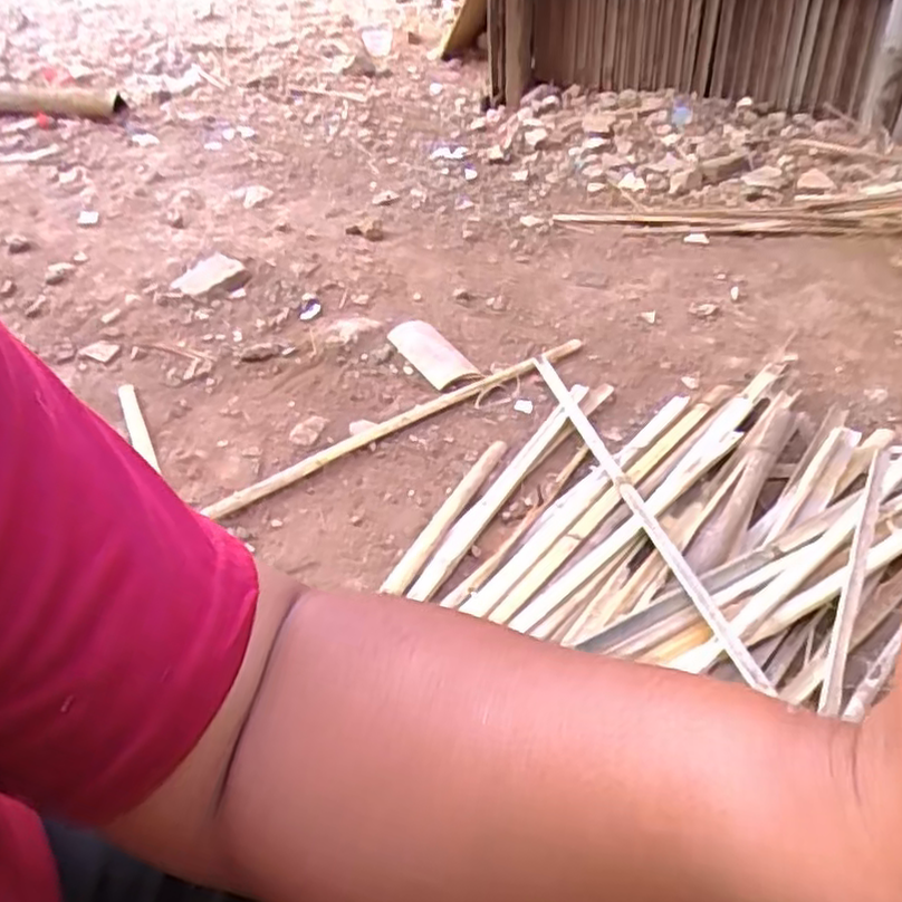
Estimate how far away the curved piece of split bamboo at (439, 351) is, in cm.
134.6
